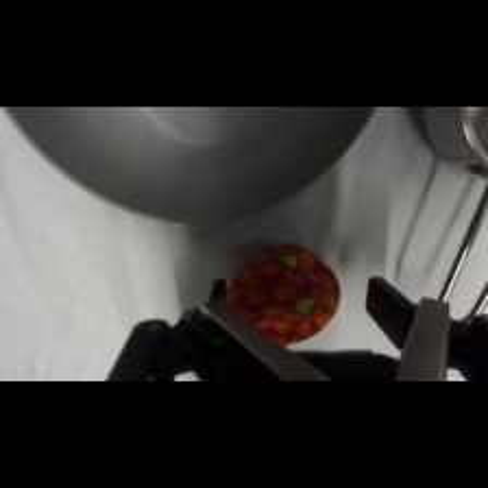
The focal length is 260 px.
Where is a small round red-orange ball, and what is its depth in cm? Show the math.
Location: (284, 295)
Edges: (249, 262), (326, 323)
Apparent size = sqrt((326 - 249)^2 + (323 - 262)^2) = 98 px
Actual size ≈ 6.2 cm
Distance = focal length * actual size / apparent size = 260 * 6.2 / 98 = 16.4 cm
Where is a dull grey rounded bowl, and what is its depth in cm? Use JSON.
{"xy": [197, 157], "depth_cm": 16.5}
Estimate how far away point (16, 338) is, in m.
0.208
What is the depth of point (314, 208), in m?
0.186
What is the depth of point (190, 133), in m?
0.167
